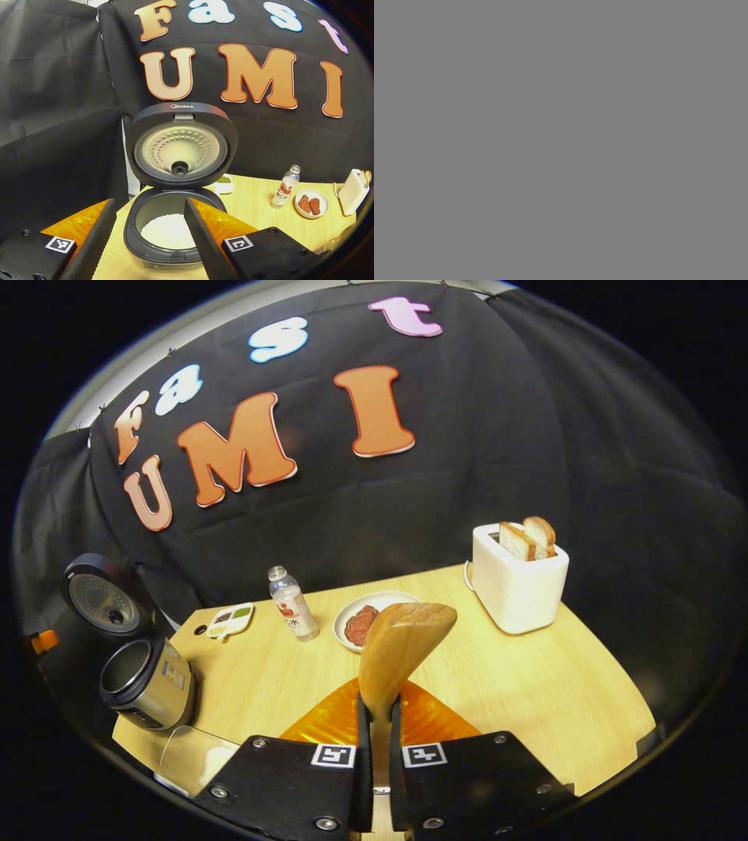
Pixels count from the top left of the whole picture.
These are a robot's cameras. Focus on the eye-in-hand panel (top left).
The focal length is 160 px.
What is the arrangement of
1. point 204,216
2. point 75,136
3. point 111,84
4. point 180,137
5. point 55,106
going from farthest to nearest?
point 111,84
point 75,136
point 55,106
point 180,137
point 204,216

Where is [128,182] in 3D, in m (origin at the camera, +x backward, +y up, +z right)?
(-1.261, -0.426, -0.498)

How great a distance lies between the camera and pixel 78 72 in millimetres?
632

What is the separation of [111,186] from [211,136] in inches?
41.51

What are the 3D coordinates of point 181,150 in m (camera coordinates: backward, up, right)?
(-0.333, -0.024, -0.010)

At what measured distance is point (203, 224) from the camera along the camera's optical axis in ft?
0.335

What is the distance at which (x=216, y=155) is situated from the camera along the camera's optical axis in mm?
338

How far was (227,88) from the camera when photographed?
0.660 metres

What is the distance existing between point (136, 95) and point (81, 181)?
699 mm

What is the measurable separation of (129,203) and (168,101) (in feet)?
1.969

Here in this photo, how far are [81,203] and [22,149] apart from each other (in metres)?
0.548

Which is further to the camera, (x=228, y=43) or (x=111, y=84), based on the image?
(x=111, y=84)

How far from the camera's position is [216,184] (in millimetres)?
652

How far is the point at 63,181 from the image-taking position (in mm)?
581

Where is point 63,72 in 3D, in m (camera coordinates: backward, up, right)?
(-0.535, 0.395, -0.587)

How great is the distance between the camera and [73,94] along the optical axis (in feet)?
2.022

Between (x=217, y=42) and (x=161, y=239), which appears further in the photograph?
(x=217, y=42)

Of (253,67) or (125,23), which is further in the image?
(125,23)

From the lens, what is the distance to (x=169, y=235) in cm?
34.0

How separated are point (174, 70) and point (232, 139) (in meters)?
0.612

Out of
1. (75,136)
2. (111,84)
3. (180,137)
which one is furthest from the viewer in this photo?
(111,84)

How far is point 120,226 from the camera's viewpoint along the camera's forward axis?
0.417 metres

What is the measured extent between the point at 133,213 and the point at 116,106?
2.793ft
